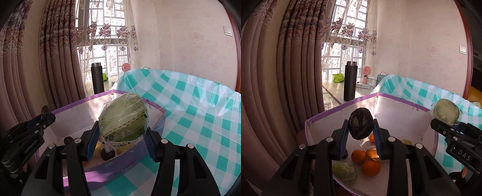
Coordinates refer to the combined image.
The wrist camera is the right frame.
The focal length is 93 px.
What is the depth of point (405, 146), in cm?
6.6
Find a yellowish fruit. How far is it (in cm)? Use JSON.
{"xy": [371, 152], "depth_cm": 20.1}
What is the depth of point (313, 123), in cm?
19.5
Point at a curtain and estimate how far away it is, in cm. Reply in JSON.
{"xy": [286, 60], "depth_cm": 43.9}
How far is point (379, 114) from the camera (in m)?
0.407
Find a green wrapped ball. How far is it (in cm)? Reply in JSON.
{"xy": [345, 173], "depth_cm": 13.5}
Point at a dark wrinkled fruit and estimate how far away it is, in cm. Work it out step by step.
Pixel: (361, 123)
Opposite edges: (348, 124), (373, 123)
Span in the image = sqrt((373 - 348)**2 + (124 - 123)**2) = 25 px
Physical span ~ 3.0 cm
Depth = focal length * physical span / span in the image = 93 * 3.0 / 25 = 11.2 cm
